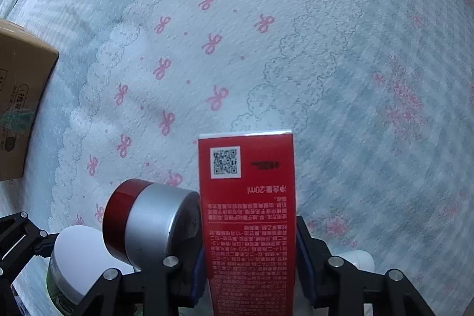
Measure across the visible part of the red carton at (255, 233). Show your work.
Real size ≈ 3.9 cm
Opposite edges: (203, 235), (295, 232)
Size in the image = √((295 - 203)² + (235 - 232)²) = 92 px
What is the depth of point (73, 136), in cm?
12.3
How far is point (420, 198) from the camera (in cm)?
10.3
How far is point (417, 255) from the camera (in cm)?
10.4
